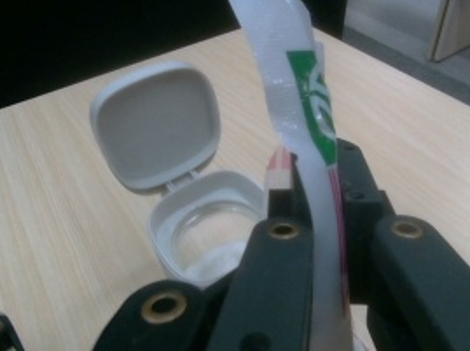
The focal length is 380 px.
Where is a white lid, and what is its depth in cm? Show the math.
Location: (154, 109)
Edge pixels: (101, 150), (213, 96)
Apparent size = √((213 - 101)² + (150 - 96)²) = 124 px
Real size ≈ 7.4 cm
Distance from the camera = focal length · real size / apparent size = 380 · 7.4 / 124 = 22.7 cm
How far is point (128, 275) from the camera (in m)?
0.312
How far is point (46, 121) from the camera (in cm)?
46.8
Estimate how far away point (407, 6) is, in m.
2.308
